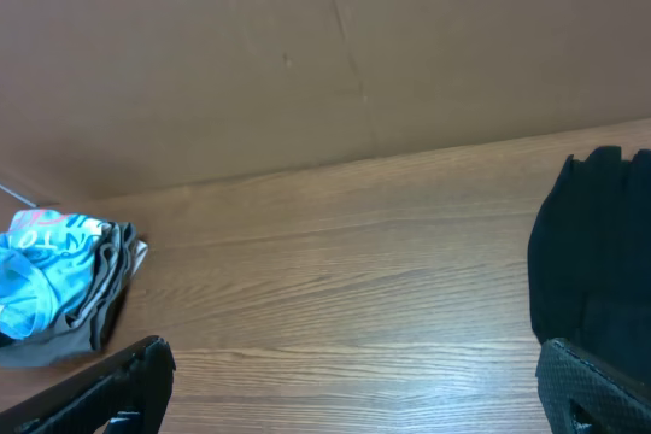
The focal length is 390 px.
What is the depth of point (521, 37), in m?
0.591
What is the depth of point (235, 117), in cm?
72.9
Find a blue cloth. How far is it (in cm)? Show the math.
Location: (33, 276)
Endpoints: (13, 338), (48, 210)
Span in the image = sqrt((48 - 13)**2 + (338 - 210)**2) = 133 px
Real span ~ 23.5 cm
Distance from the camera = focal length * real span / span in the image = 390 * 23.5 / 133 = 68.9 cm
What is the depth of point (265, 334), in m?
0.649
